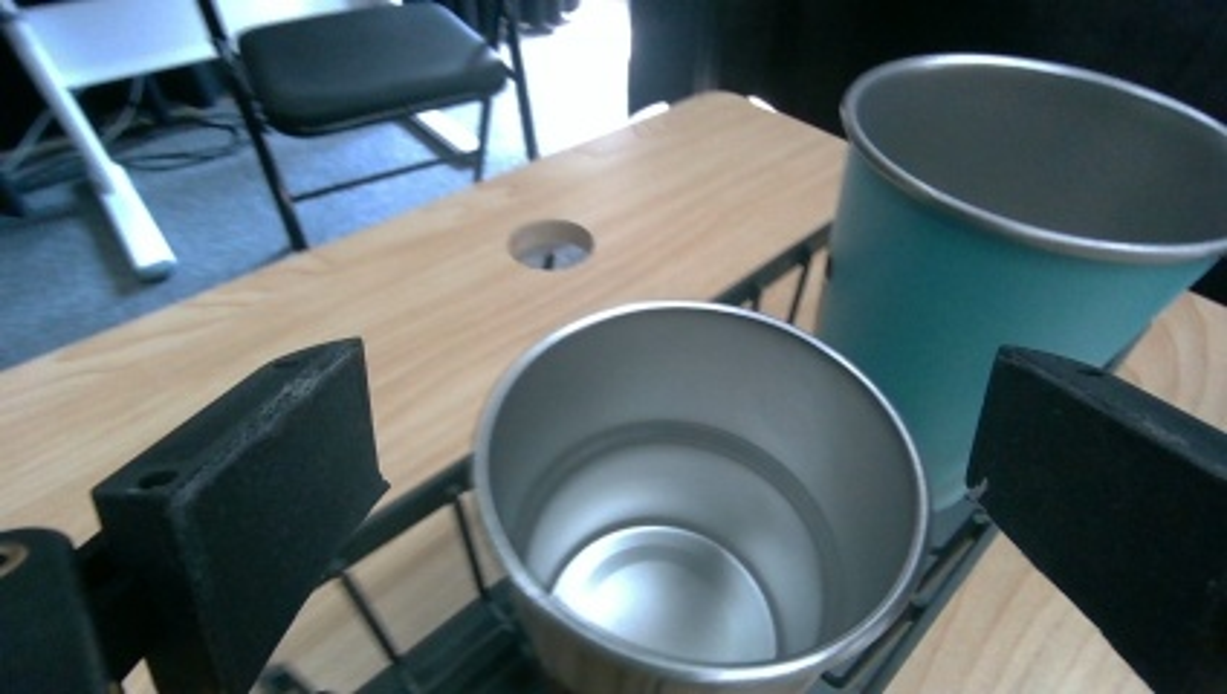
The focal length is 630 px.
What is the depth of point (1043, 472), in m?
0.079
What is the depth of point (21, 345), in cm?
112.4
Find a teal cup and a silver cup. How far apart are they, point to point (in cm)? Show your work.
Teal cup: at (1034, 209), depth ~ 17.3 cm
Silver cup: at (701, 481), depth ~ 17.2 cm
Offset in the image plane ~ 11.9 cm
Depth offset = 17.3 - 17.2 = 0.1 cm
Total distance = sqrt(offset in the image plane**2 + depth offset**2) = sqrt(11.9**2 + 0.1**2) = 11.9 cm
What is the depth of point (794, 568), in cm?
15.6
